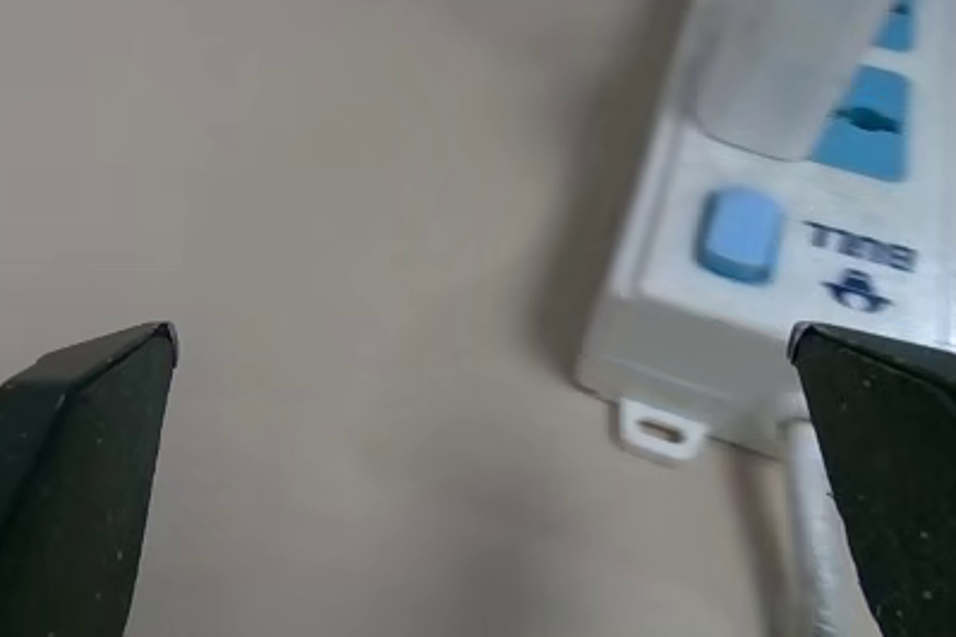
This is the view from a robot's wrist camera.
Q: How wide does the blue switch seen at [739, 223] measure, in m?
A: 0.014 meters
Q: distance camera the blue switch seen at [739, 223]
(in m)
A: 0.163 meters
